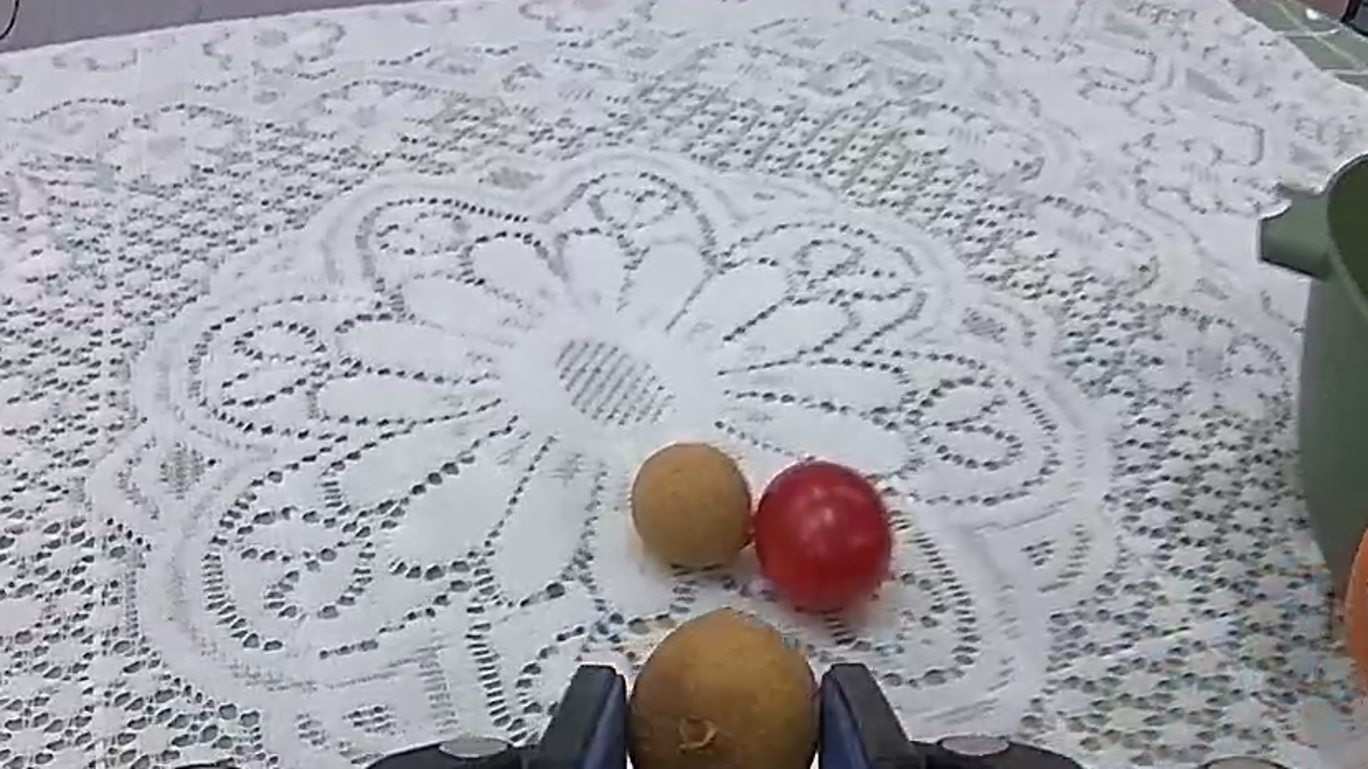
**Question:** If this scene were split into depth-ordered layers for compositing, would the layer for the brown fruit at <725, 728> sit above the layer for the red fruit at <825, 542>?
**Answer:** Yes.

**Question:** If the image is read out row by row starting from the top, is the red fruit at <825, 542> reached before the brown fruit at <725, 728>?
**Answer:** Yes.

